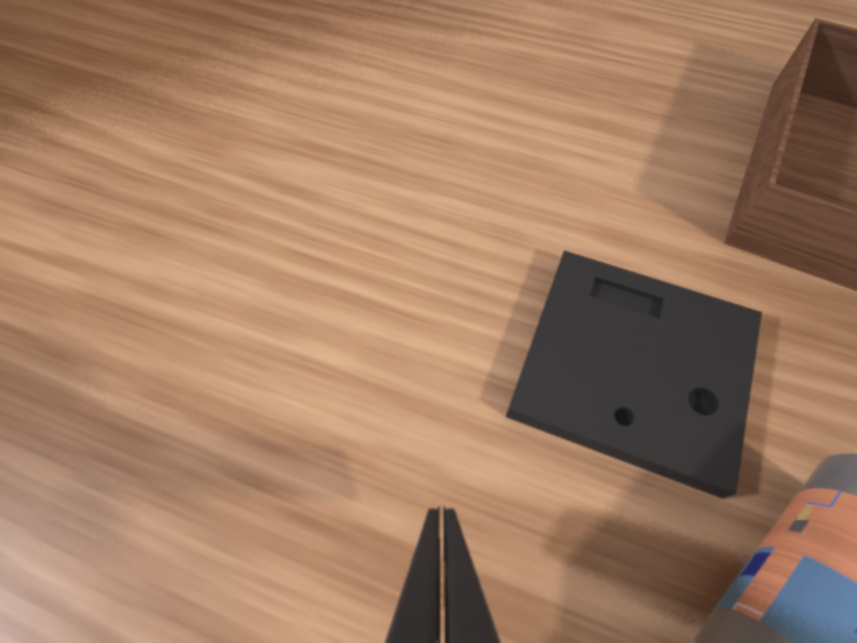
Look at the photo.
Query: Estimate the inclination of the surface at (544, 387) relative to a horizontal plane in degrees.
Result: 0
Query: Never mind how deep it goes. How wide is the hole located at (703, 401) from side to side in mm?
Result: 10
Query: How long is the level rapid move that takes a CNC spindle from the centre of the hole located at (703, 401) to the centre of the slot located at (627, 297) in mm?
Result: 47
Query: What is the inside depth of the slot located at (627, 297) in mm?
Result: 3
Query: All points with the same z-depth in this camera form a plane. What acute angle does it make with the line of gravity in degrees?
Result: 62
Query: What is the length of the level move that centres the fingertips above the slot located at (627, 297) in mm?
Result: 115
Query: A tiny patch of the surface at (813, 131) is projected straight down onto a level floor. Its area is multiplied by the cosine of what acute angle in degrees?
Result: 0
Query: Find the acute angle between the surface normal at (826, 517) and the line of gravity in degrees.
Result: 53
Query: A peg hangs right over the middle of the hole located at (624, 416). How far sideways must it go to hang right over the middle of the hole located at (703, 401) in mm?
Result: 29
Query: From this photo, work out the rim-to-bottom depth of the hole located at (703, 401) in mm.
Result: 5
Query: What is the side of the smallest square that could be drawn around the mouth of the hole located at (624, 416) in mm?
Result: 7
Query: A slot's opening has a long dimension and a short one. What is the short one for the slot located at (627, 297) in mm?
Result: 10
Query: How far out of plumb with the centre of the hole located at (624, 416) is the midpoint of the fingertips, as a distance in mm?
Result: 76
